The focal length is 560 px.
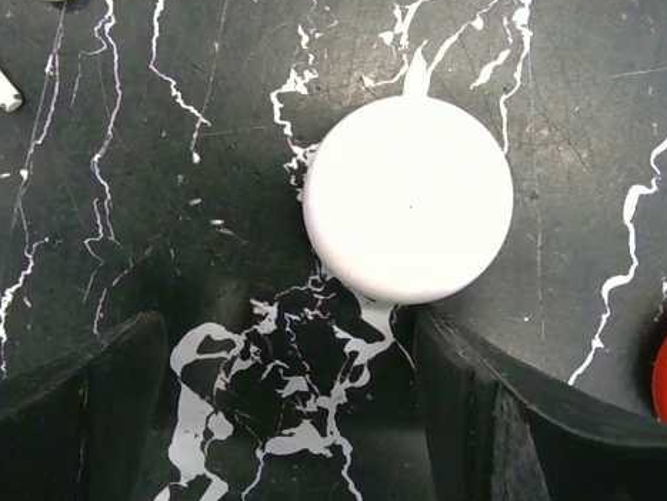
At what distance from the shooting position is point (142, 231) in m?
0.15

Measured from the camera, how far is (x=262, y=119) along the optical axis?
0.14 meters

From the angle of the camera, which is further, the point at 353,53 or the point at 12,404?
the point at 353,53

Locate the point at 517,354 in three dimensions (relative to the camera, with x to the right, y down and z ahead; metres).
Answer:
(0.050, 0.028, 0.154)

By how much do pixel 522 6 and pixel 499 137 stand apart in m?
0.03

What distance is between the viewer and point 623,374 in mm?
154

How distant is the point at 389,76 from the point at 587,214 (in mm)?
62

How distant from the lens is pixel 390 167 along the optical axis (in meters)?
0.13

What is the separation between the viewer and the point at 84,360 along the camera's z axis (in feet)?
0.33

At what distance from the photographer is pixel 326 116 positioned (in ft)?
0.47

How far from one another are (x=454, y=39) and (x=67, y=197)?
0.11m

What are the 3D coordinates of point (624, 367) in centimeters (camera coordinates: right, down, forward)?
(7.9, 3.2, 15.4)

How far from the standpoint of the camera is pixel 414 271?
13.1 centimetres

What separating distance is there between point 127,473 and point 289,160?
83 millimetres

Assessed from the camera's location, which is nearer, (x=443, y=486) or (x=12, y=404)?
(x=12, y=404)

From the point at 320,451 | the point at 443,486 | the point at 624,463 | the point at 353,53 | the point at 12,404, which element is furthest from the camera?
the point at 320,451

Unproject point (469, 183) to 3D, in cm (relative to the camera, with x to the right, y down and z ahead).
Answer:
(3.1, -1.5, 12.8)

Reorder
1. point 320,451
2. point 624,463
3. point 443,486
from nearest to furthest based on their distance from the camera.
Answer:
point 624,463 → point 443,486 → point 320,451

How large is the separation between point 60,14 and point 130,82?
24 millimetres

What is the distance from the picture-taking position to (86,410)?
9.4cm

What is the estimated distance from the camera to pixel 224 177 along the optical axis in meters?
0.15

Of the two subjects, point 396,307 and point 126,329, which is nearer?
point 126,329

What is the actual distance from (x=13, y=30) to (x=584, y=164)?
151mm
